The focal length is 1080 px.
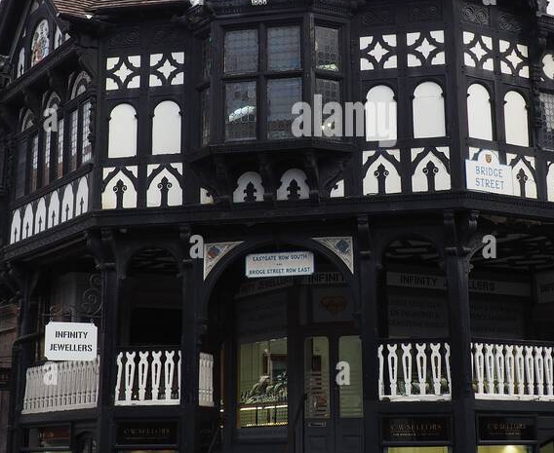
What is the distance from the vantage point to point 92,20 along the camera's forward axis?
1750cm

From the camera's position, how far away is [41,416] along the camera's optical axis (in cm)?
1885

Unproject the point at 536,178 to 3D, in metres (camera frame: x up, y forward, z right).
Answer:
(0.74, 16.51, 4.04)

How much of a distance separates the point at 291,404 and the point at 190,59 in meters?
5.92

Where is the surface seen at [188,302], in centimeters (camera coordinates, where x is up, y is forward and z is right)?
(-116, 1671, -134)

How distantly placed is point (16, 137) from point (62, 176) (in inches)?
117

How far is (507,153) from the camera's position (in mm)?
16336

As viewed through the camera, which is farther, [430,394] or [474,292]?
[474,292]

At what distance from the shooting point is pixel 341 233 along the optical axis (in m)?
16.3

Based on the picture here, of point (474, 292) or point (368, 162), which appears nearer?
point (368, 162)

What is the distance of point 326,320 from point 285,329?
723 millimetres

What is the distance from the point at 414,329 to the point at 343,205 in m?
3.84

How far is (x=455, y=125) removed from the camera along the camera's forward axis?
629 inches

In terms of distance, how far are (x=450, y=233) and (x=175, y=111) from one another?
4848mm

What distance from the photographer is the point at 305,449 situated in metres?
17.9

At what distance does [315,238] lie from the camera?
16342 mm

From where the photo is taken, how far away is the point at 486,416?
15.6 m

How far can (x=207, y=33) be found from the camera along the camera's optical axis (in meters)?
17.0

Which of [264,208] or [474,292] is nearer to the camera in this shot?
[264,208]

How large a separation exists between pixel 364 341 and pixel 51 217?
632cm

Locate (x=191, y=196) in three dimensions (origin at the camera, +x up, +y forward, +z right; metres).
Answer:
(0.47, 16.85, -1.32)
